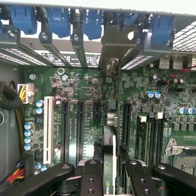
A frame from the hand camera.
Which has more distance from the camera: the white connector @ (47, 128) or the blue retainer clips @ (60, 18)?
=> white connector
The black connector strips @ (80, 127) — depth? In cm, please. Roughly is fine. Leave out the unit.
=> 22
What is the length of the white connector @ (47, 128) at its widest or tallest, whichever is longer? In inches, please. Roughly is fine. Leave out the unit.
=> 3
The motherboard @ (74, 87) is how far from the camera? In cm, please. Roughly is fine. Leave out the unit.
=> 21
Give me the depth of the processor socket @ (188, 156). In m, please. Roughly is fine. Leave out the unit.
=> 0.23
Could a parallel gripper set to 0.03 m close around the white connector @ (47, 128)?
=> yes
